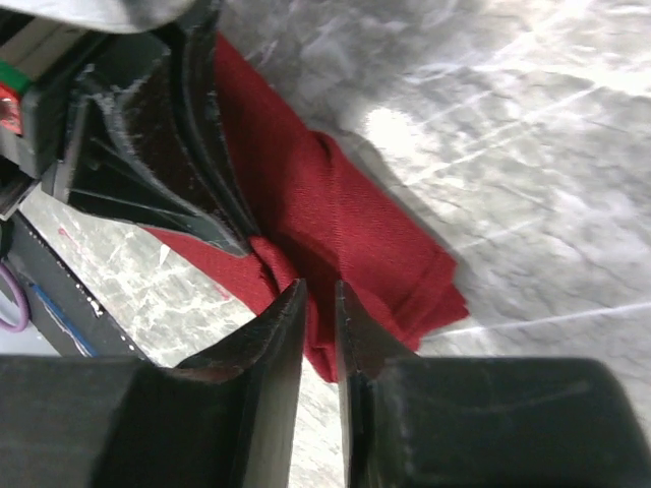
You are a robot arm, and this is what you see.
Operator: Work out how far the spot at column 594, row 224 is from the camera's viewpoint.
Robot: 5.6 inches
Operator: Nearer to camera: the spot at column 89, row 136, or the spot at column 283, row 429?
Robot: the spot at column 283, row 429
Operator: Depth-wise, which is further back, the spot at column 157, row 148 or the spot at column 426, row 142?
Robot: the spot at column 426, row 142
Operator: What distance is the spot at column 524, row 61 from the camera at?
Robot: 5.3 inches
